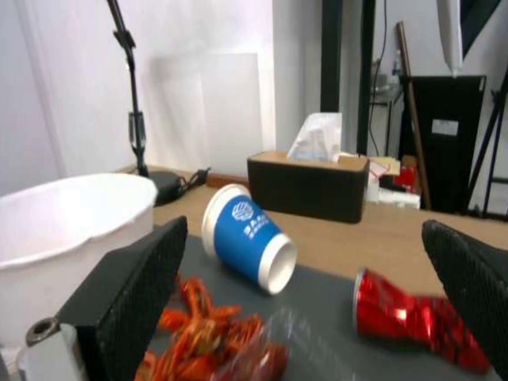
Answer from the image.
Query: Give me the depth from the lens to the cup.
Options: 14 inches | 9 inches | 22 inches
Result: 14 inches
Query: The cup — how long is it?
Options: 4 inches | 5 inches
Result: 5 inches
